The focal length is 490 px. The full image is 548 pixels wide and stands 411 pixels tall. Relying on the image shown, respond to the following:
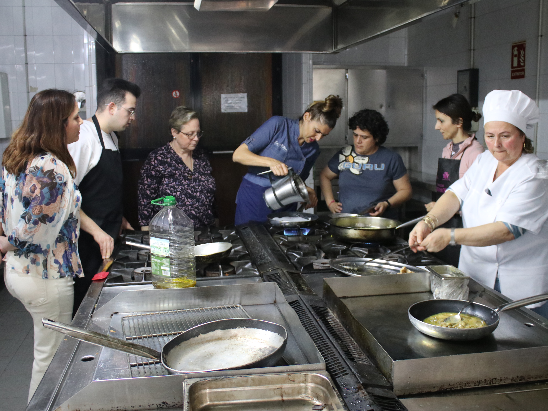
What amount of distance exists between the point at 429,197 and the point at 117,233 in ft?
12.0

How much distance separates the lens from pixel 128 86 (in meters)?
2.75

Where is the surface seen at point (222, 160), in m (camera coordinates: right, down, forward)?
(-0.58, -0.51, 5.57)

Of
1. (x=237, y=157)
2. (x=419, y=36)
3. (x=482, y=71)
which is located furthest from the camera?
(x=419, y=36)

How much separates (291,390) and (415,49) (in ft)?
18.4

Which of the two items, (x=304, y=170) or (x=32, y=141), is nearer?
(x=32, y=141)

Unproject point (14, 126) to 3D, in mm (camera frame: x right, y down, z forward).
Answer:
(-2619, -794, 4973)

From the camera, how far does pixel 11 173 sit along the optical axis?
2.00m

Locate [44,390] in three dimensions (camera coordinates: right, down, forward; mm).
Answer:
(-522, 420, 1122)

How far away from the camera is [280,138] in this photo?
3.30 meters

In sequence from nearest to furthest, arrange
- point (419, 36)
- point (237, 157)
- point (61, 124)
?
point (61, 124)
point (237, 157)
point (419, 36)

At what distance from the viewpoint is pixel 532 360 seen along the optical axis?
46.6 inches

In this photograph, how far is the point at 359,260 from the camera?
6.78 feet

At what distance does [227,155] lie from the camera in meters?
5.57

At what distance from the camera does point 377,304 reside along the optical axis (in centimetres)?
163

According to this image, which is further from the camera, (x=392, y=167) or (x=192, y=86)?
(x=192, y=86)

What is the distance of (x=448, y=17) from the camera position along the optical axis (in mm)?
5244

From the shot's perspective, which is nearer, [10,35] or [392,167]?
[392,167]

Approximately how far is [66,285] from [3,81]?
352cm

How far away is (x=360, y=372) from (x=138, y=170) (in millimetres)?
4574

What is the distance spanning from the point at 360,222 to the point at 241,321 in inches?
52.8

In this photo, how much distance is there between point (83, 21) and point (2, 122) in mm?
3238

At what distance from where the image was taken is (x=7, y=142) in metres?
5.02
